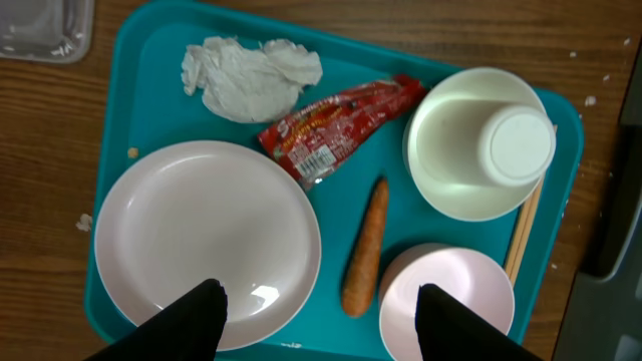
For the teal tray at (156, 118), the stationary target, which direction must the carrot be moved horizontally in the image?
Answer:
left
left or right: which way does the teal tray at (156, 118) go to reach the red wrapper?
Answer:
right
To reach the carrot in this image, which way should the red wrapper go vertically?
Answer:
down
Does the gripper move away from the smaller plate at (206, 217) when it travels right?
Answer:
yes
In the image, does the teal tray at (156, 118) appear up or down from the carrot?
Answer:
up
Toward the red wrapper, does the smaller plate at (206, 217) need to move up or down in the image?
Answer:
up
